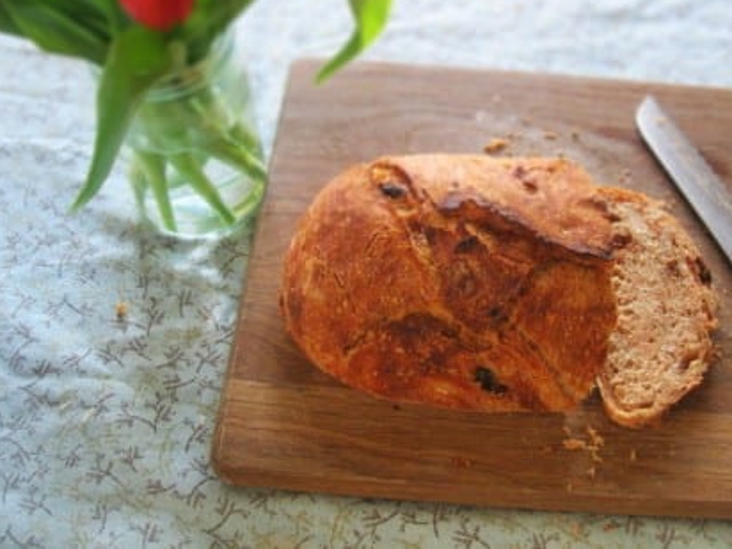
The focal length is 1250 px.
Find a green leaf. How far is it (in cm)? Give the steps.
Pixel: (121, 98)
Opposite edges: (77, 208), (146, 31)
Apparent size = √((146 − 77)² + (208 − 31)²) = 190 px
Physical size ≈ 9.6 cm
Depth = focal length × physical size ÷ apparent size = 1250 × 9.6 ÷ 190 = 63.2 cm
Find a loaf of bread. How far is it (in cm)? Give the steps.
Pixel: (498, 286)
Opposite edges: (285, 262), (715, 322)
Apparent size = √((715 − 285)² + (322 − 262)²) = 434 px
Physical size ≈ 25.9 cm
Depth = focal length × physical size ÷ apparent size = 1250 × 25.9 ÷ 434 = 74.6 cm
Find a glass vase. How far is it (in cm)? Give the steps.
Pixel: (198, 150)
Opposite edges: (187, 237), (217, 39)
Apparent size = √((217 − 187)² + (237 − 39)²) = 200 px
Physical size ≈ 12.3 cm
Depth = focal length × physical size ÷ apparent size = 1250 × 12.3 ÷ 200 = 76.9 cm
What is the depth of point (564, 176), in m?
0.78
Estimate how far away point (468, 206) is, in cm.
74.0
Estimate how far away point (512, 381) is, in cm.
74.5
